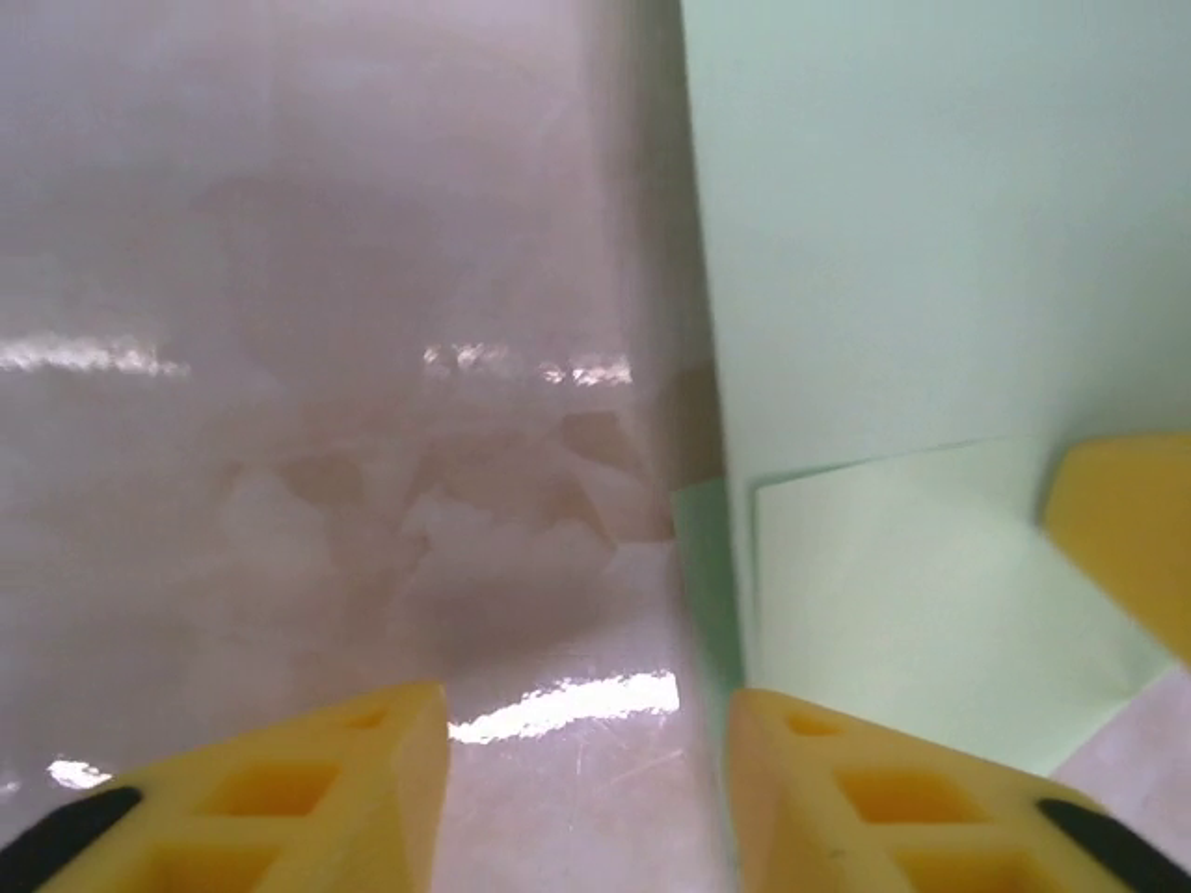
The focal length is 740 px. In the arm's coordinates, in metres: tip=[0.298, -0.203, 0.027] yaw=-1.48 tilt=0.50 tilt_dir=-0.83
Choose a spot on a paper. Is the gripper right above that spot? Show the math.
Paper: at (920, 609)
Spot straight below the gripper: (545, 667)
Gap right in the image ~ 0.067 m
Gap up in the image ~ 0.002 m
Image right, in the arm's axes = (cos(yaw), sin(yaw)) = (cos(-1.48), sin(-1.48)) = (0.091, -0.996)
Image up, in the arm's axes = (-sin(yaw), cos(yaw)) = (0.996, 0.091)
Move = gap right * image right + gap up * image up = 0.067 * (0.091, -0.996) + 0.002 * (0.996, 0.091) = (0.008, -0.067) m
Target = tip + move = (0.298, -0.203) + (0.008, -0.067) = (0.306, -0.270) m
Distance to move = sqrt(0.008**2 + (-0.067)**2) = 0.067 m
Lined up (within 0.02 m)? 0.067 >= 0.02, so no
